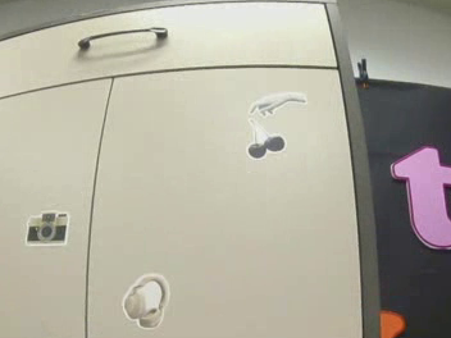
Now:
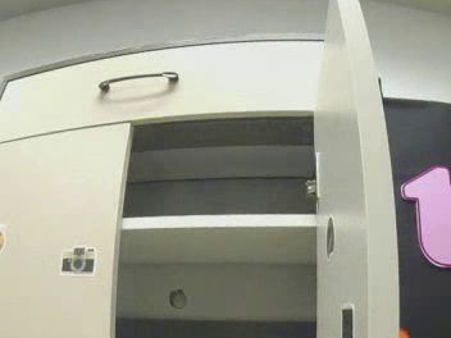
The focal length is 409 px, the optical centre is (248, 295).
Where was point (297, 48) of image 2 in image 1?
[293, 7]
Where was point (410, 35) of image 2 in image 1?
[392, 25]
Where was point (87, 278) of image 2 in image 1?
[58, 248]
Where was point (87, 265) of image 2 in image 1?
[58, 233]
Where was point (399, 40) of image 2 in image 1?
[381, 29]
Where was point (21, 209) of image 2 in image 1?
out of view
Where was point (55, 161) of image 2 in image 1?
[25, 121]
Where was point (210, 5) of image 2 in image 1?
out of view
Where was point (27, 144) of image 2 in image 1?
out of view
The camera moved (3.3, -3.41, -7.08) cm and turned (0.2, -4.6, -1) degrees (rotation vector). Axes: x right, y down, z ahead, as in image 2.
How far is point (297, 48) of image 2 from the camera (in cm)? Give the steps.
In image 1: (293, 7)
Lens distortion: too large to triangulate
Depth ≈ 50.0 cm
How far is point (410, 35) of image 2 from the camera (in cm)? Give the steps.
In image 1: (392, 25)
Lens distortion: too large to triangulate
Depth ≈ 150.3 cm
